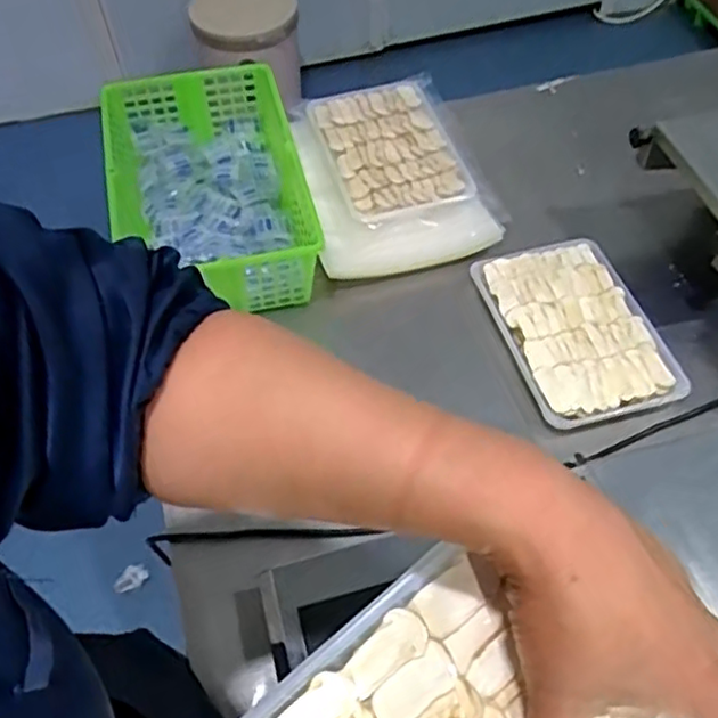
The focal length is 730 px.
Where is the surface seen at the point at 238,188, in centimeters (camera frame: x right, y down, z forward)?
(-14.7, -20.8, 89.8)

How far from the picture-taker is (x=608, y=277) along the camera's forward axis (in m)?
0.831

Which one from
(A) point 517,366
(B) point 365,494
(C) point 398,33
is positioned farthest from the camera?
(C) point 398,33

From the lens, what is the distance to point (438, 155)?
91.1 cm

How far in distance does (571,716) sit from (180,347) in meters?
0.206

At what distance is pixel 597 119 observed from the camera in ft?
3.319

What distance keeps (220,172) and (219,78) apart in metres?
0.114

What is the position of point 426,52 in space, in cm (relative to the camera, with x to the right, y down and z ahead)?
(21.3, -96.2, 230.9)

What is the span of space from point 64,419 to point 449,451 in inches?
5.36

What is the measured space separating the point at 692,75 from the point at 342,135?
54.6cm

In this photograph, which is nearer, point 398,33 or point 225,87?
point 225,87

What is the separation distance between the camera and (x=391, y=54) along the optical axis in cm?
225.2

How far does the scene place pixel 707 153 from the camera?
2.537ft

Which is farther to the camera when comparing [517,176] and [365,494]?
[517,176]

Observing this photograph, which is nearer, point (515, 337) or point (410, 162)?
point (515, 337)

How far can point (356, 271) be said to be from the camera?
32.95 inches

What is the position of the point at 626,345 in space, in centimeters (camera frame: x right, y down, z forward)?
(28.1, -1.4, 77.3)

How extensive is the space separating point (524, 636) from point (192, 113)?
0.805 meters

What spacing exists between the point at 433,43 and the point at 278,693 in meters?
2.306

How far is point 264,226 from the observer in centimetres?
85.8

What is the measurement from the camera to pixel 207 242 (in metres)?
0.853

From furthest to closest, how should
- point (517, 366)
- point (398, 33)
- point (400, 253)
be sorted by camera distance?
point (398, 33)
point (400, 253)
point (517, 366)

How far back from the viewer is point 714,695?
0.280 metres
